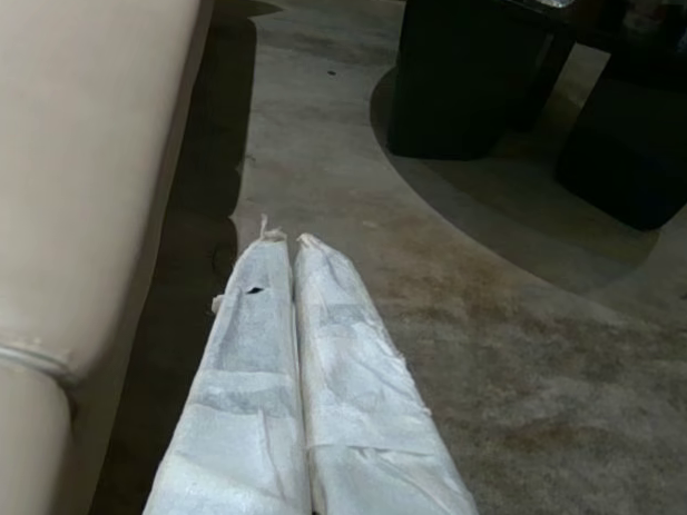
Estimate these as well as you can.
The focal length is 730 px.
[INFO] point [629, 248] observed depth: 150.0 cm.
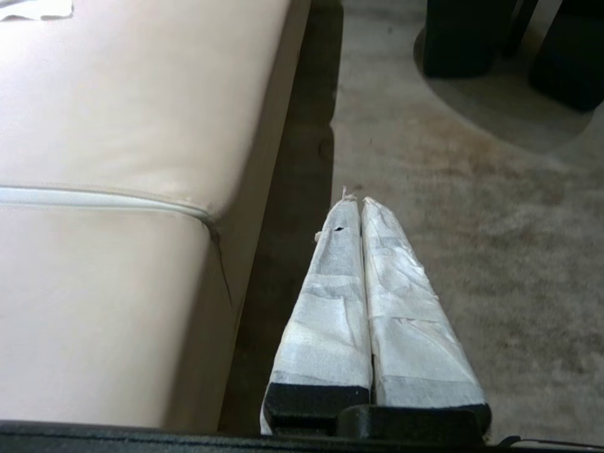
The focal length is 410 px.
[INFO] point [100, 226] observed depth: 40.3 cm.
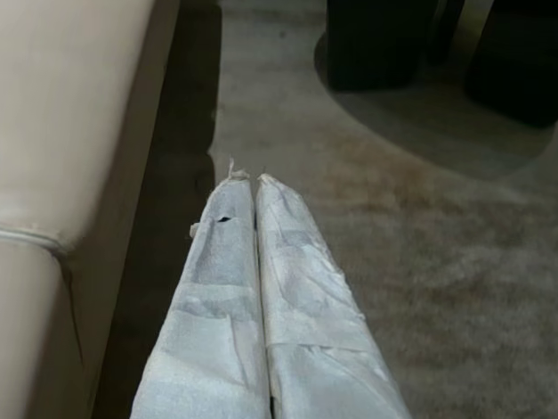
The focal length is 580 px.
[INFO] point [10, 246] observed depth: 43.8 cm.
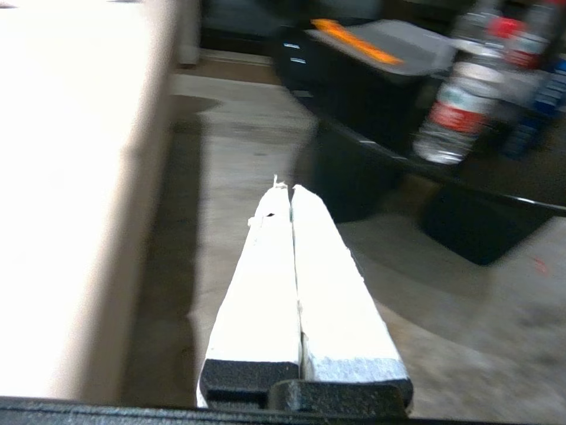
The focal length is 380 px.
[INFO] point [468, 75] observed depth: 56.5 cm.
